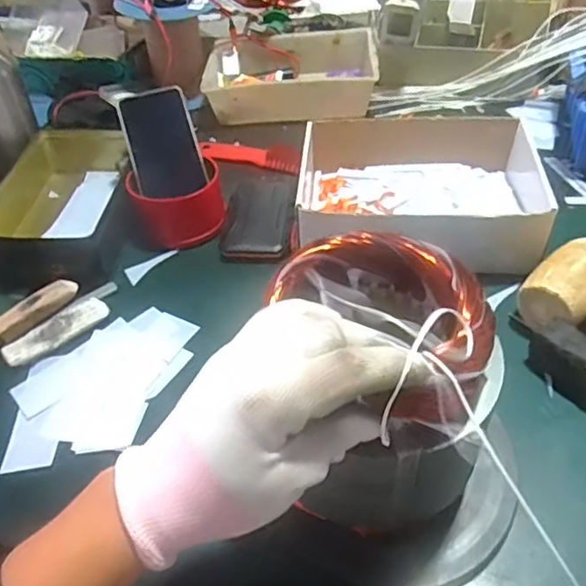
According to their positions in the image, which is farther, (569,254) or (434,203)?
(434,203)

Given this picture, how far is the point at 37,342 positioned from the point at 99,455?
13.0cm

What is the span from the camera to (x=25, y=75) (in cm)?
93.0

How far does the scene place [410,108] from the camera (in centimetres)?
88.1

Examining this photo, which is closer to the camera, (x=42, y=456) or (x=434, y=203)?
(x=42, y=456)

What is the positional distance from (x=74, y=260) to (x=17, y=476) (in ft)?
0.767

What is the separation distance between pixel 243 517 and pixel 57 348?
34.6cm

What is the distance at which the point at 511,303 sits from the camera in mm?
580

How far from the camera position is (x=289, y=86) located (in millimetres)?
832

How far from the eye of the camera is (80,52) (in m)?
0.935

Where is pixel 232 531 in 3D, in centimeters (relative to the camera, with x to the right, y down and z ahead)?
(-3.0, 11.5, 29.4)

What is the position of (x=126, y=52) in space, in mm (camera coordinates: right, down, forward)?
(-262, -379, 921)

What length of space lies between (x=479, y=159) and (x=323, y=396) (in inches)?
20.94

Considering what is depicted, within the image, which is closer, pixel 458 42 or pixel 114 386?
pixel 114 386

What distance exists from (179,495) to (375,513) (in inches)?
6.64

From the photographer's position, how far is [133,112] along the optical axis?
0.697m

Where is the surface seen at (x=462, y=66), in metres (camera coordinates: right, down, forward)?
(0.251, -0.337, 0.896)

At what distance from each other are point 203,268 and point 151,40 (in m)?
0.474

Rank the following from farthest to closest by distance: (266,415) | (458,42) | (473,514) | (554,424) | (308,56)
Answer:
(308,56)
(458,42)
(554,424)
(473,514)
(266,415)

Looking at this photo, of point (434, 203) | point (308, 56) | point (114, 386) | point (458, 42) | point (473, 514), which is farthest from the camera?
point (308, 56)

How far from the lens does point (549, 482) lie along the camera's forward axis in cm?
45.2

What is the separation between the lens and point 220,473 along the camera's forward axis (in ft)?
0.918

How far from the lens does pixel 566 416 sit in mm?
494
